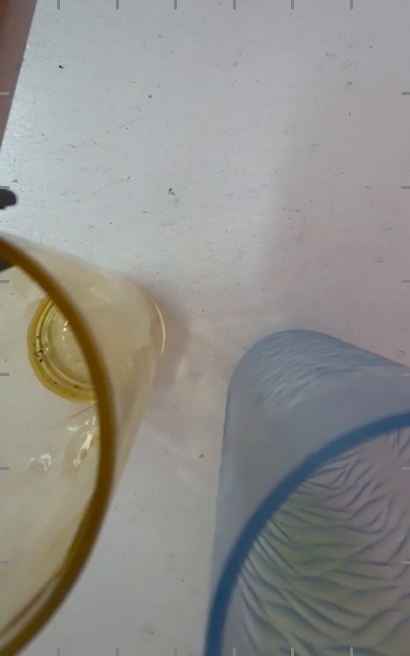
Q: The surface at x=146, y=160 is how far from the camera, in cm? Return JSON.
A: {"answer_cm": 20.0}
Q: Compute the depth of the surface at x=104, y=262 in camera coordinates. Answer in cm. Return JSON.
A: {"answer_cm": 21.0}
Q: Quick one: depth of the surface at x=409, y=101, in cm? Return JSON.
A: {"answer_cm": 19.1}
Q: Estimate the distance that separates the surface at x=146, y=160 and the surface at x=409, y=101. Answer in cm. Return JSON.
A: {"answer_cm": 13.5}
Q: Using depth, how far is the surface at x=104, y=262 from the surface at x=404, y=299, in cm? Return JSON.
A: {"answer_cm": 14.5}
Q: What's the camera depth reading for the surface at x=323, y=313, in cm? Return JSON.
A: {"answer_cm": 21.1}
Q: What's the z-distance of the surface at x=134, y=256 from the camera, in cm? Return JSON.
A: {"answer_cm": 20.9}
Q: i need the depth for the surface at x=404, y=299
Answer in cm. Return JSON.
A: {"answer_cm": 20.9}
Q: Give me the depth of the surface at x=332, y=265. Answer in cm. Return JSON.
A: {"answer_cm": 20.7}
